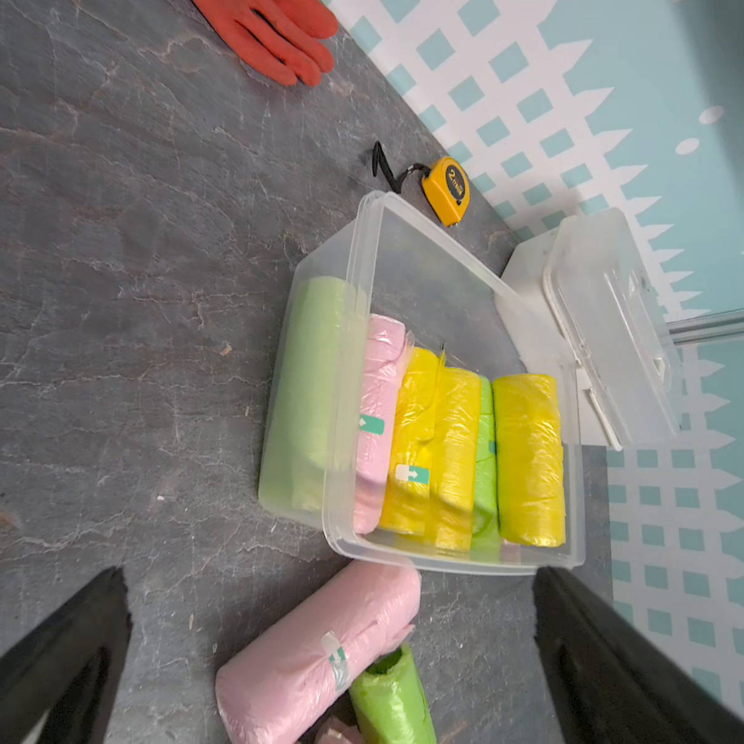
(1) What do the fingertips have to move, sideways, up/down and forward/back, to reach the yellow tape measure at pixel column 446, row 184? Report lengths in cm.
Solution: 12.7cm to the right; 4.6cm up; 40.8cm forward
(2) Question for the scene: gripper goes 10cm ahead in its facing direction — is the yellow roll at pixel column 525, row 407 still beyond it? (yes/no)
Solution: Yes
(3) How much further along its pointing direction must the tool tip go to reach the level of the pink roll at pixel column 285, row 677? Report lengths in cm.
Solution: Approx. 6.0cm
